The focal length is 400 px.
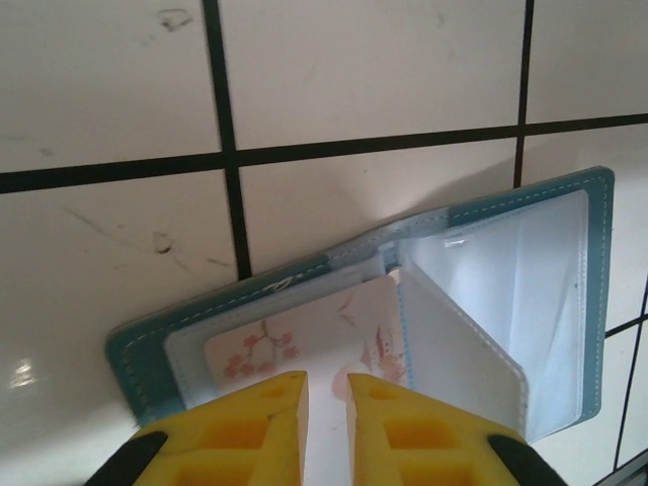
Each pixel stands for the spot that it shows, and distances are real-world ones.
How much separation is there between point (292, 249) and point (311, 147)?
27 millimetres

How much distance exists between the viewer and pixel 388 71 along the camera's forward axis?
108mm

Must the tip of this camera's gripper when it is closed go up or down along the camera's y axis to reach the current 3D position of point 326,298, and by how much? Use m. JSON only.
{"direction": "up", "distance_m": 0.020}

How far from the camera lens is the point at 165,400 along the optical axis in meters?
0.098

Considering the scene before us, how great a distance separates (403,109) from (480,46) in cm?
3.3

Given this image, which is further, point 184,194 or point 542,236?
point 542,236

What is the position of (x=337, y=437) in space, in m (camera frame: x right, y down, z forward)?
(0.005, 0.060, 0.124)

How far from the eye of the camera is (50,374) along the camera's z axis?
89 millimetres

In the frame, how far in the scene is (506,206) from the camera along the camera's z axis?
13.2cm

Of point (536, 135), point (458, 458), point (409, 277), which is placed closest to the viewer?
point (458, 458)

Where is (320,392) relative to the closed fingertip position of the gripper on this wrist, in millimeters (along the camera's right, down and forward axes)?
(-2, 8, 22)

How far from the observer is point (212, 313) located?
99mm

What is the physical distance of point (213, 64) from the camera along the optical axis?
0.292 ft

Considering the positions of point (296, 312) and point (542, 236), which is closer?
point (296, 312)

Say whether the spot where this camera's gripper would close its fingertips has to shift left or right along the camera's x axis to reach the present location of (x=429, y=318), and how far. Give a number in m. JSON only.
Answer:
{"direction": "right", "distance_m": 0.030}

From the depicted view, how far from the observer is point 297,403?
7.4 centimetres

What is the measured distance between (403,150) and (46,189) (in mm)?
89

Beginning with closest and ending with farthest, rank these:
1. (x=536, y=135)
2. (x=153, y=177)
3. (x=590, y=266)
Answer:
(x=153, y=177)
(x=536, y=135)
(x=590, y=266)

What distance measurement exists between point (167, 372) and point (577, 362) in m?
0.174

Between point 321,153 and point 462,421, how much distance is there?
7.0 cm

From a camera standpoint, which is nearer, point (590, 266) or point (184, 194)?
point (184, 194)

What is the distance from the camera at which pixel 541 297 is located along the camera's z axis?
0.154 meters

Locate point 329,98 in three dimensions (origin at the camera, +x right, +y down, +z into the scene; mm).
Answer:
(2, -38, 103)

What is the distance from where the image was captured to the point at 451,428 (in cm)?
6.6

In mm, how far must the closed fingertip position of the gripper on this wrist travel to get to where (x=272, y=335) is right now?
21

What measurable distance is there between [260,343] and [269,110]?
5.9 centimetres

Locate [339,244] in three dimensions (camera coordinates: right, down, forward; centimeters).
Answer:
(0.5, 0.0, 11.3)
